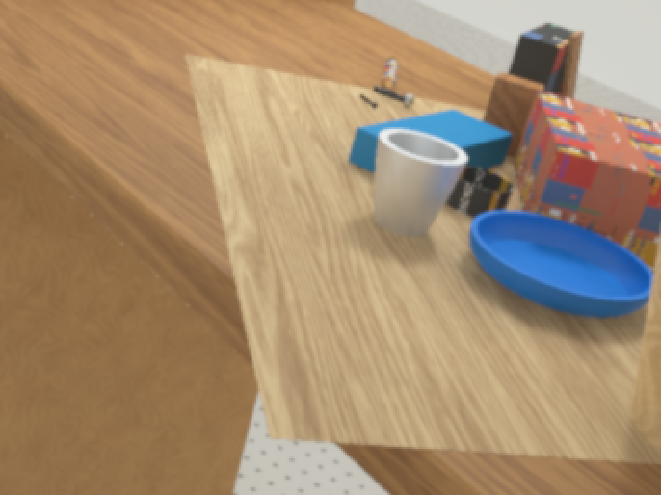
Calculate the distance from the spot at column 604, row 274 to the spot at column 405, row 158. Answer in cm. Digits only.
13.5
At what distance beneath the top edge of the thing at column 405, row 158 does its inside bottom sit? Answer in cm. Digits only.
4.4
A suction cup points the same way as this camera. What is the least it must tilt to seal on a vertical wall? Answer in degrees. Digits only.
24
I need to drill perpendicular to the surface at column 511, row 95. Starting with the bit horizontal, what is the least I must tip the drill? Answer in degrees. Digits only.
1
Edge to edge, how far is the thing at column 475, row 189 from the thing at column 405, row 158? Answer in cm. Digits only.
3.6
